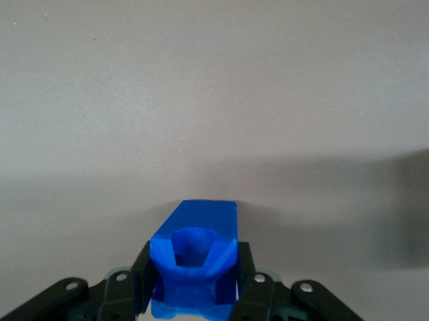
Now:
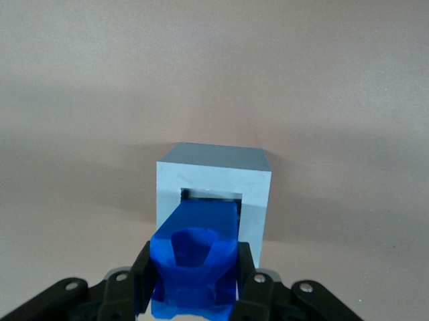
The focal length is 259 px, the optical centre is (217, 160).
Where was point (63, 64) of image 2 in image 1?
[281, 75]
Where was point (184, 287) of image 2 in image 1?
moved
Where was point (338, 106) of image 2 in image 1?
out of view
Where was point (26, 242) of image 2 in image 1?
out of view
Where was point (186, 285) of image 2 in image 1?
moved
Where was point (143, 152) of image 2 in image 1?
[398, 166]
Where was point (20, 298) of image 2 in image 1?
out of view
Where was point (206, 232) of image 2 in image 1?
moved
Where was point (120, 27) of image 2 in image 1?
[354, 13]
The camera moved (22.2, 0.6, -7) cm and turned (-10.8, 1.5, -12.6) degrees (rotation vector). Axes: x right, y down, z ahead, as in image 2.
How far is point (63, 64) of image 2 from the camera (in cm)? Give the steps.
Match in image 1: (281, 75)
Lens distortion: small
Corrected for the turn = (281, 75) rotated by (10.8, -1.5, 12.6) degrees = (302, 35)
Disparity in x = 302 − 63 = 239 px
Pixels from centre = 302 − 217 = 85 px
Depth = (focal length × move right − pixels from centre × move ahead) ÷ disparity = (259 × 22.2 − 85 × (-7)) ÷ 239 = (5749.8 − (-595)) ÷ 239 = 6344.8 ÷ 239 = 26.5 cm
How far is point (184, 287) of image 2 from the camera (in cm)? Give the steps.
Match in image 1: it moved, so can't triangulate
Depth ≈ 12.1 cm
